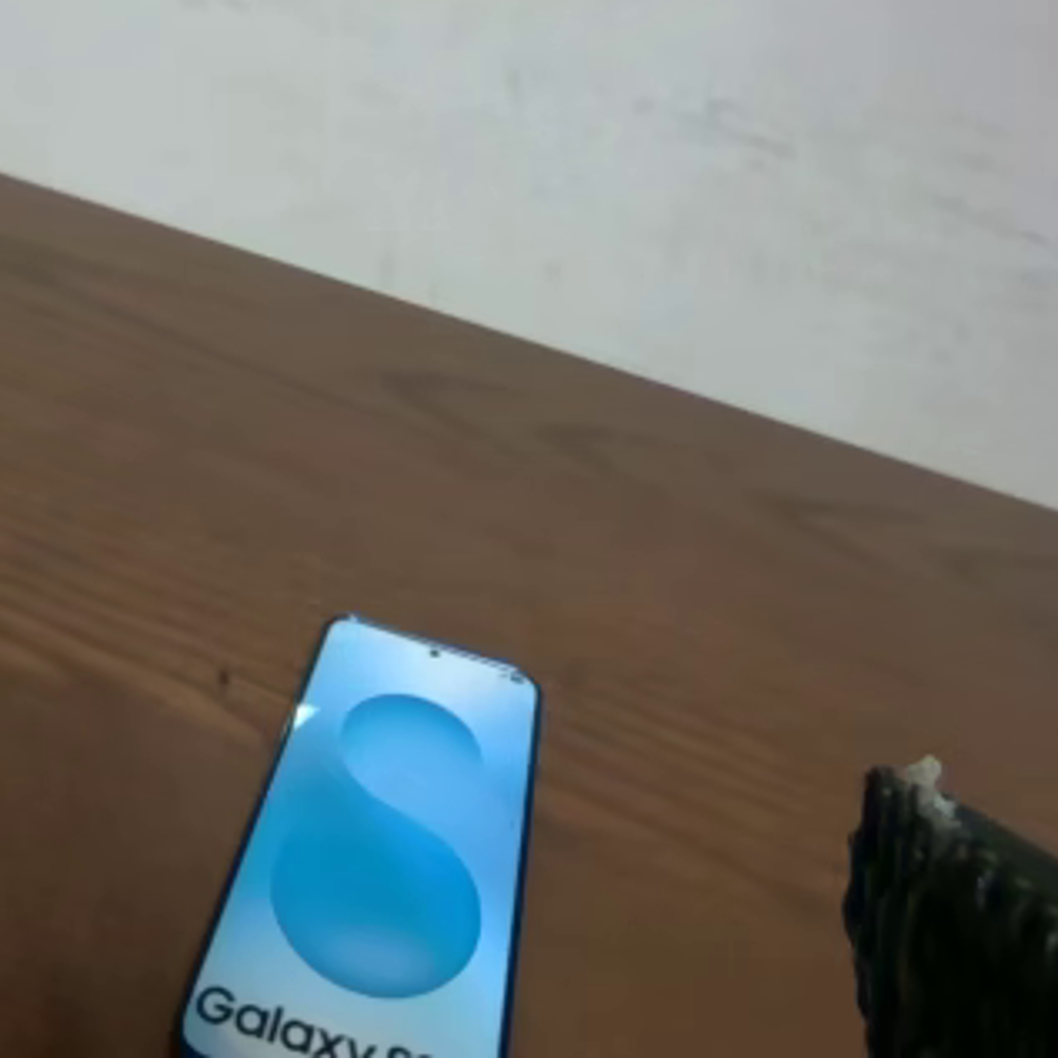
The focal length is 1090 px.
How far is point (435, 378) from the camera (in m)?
0.548
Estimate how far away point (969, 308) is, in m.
0.569
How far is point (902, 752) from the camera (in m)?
0.396
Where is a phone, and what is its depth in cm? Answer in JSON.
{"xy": [355, 969], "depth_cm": 25.8}
